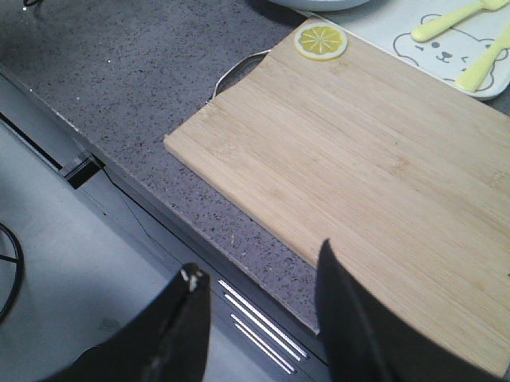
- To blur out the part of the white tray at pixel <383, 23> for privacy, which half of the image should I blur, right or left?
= right
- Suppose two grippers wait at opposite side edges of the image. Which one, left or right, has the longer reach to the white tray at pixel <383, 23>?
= left
